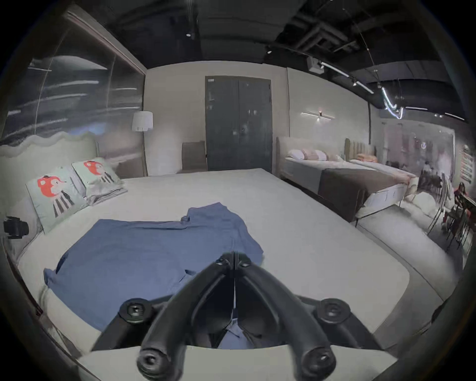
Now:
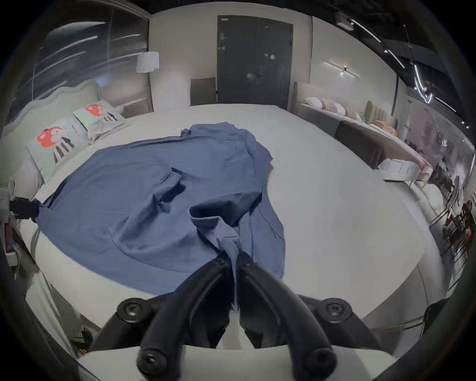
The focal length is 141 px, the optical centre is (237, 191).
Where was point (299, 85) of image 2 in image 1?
[281, 139]
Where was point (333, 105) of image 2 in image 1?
[314, 153]
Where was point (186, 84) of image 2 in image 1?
[177, 144]
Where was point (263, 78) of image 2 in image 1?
[247, 138]
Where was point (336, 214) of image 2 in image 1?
[315, 289]
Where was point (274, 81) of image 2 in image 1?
[258, 139]
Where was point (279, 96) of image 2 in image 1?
[264, 151]
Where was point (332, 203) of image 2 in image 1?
[313, 280]
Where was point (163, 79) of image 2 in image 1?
[157, 139]
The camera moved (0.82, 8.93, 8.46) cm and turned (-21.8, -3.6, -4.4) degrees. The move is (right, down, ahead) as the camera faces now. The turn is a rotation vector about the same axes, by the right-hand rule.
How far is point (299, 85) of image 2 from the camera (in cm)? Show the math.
Same point in image 1: (281, 139)
Lens distortion: too large to triangulate
Depth by eye ≈ 208.0 cm
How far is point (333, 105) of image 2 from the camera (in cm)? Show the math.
Same point in image 1: (314, 153)
Lens distortion: too large to triangulate
Depth by eye ≈ 197.9 cm
